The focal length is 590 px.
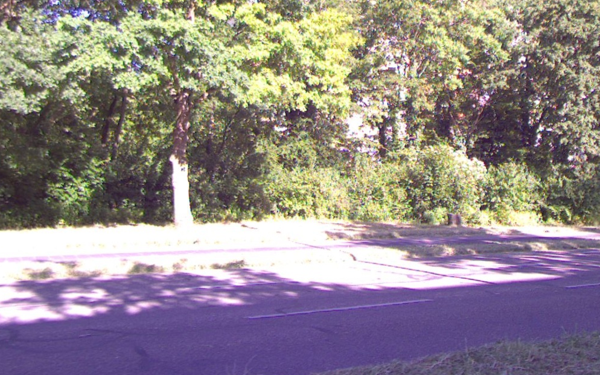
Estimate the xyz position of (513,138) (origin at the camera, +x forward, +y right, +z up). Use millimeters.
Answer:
(42810, 15663, 3445)

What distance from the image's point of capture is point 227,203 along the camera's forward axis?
2698 cm

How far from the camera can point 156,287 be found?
9.72 meters

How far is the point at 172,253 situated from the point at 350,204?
52.8 ft

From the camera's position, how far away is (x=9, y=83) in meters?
14.9

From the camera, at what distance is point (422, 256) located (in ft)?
47.3

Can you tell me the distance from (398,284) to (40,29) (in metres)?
11.1

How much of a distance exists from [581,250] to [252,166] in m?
17.0

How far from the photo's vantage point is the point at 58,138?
2452 centimetres

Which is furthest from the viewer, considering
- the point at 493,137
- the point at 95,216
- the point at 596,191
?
the point at 493,137

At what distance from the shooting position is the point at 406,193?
28668mm

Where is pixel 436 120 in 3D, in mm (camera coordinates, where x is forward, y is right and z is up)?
(37433, 8699, 4081)

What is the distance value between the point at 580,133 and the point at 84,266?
24292 mm

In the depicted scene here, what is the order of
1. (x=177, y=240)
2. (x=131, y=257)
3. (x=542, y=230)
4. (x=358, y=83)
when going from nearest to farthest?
1. (x=131, y=257)
2. (x=177, y=240)
3. (x=542, y=230)
4. (x=358, y=83)

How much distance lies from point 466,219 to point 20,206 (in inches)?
745

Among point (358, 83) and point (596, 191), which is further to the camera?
point (358, 83)

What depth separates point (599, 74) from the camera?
1102 inches

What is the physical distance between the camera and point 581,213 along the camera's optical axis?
95.4 feet

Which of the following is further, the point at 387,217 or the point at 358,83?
the point at 358,83

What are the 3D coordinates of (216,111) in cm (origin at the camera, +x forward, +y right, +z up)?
(3007, -417, 369)

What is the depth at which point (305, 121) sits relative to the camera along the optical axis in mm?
31071

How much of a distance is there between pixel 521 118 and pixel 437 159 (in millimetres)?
12472

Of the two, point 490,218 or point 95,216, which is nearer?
point 95,216
